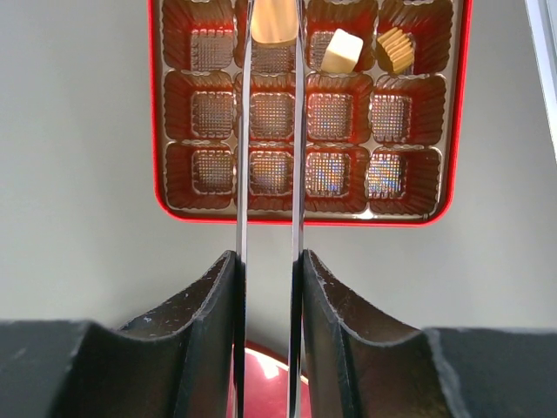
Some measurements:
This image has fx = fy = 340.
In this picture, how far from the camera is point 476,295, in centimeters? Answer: 27.5 centimetres
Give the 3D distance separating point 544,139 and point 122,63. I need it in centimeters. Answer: 32.5 centimetres
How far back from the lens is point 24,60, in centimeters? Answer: 25.6 centimetres
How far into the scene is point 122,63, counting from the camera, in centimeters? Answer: 25.5 centimetres
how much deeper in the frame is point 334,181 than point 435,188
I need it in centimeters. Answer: 4.5 centimetres
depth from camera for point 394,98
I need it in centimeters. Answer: 24.6 centimetres
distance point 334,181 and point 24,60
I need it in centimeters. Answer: 25.3 centimetres
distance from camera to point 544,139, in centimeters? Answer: 25.6 centimetres
